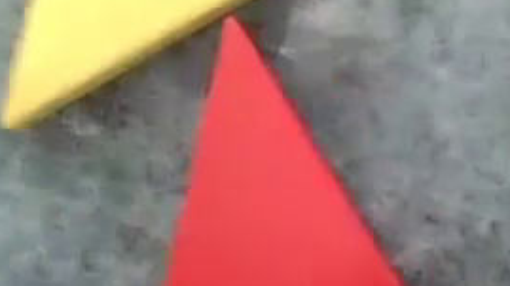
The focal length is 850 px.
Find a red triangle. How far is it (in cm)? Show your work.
Position in the image: (285, 247)
Endpoints: (165, 280), (335, 174)
Apparent size = sqrt((335 - 165)^2 + (280 - 174)^2) = 200 px
Real size: about 4.1 cm
Depth = focal length * real size / apparent size = 850 * 4.1 / 200 = 17.4 cm
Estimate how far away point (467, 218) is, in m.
0.167
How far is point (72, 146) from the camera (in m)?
0.183
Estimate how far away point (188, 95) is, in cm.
17.8
